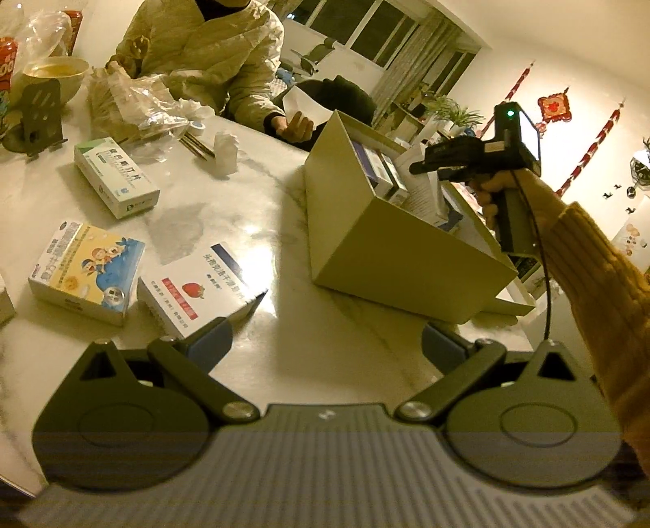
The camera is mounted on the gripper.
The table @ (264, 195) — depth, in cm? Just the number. 37.7
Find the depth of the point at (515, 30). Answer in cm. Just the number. 225.8
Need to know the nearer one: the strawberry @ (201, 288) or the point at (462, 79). strawberry @ (201, 288)
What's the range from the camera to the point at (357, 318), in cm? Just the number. 30.5
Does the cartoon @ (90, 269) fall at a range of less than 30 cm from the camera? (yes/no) yes
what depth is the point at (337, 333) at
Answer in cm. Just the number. 27.5
